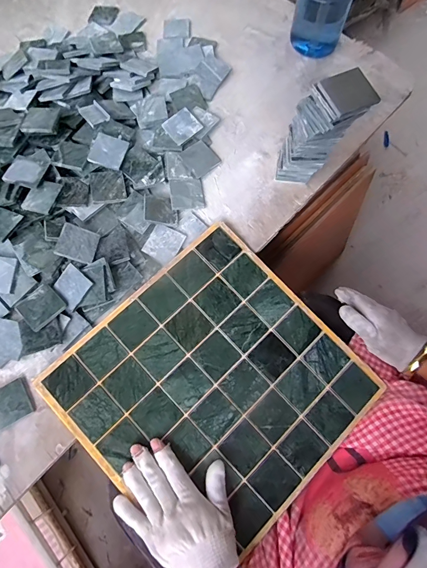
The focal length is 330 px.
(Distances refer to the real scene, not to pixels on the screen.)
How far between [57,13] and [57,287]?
1.859ft

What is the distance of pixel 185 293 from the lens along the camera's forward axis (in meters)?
0.450

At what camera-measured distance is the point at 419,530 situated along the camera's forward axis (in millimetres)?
263

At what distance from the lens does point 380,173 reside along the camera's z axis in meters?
1.065

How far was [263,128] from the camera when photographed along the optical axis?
538 mm

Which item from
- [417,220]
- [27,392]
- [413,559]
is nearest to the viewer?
[413,559]

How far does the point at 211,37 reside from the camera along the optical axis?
598 mm

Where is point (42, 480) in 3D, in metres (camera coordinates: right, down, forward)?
(-0.429, 0.492, 0.830)

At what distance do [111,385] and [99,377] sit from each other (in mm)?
19

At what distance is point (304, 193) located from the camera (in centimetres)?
50.0

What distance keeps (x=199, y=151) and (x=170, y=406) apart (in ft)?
1.235

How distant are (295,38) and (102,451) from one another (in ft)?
2.302

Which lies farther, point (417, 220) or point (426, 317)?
point (417, 220)

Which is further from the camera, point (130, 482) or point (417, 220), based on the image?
point (417, 220)

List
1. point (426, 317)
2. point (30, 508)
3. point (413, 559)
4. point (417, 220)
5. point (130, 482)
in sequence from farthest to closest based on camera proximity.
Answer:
point (417, 220) > point (426, 317) > point (30, 508) > point (130, 482) > point (413, 559)

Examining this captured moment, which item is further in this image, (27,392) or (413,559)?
(27,392)

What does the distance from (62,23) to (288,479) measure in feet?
2.805

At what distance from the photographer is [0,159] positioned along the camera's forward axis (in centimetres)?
50.6

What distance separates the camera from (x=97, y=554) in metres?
0.781

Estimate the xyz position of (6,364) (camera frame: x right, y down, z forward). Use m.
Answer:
(-0.276, 0.108, 0.442)

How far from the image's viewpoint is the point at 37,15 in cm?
63.9

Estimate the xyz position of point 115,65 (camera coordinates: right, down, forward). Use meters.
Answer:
(-0.161, -0.361, 0.548)

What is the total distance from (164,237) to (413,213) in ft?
2.980
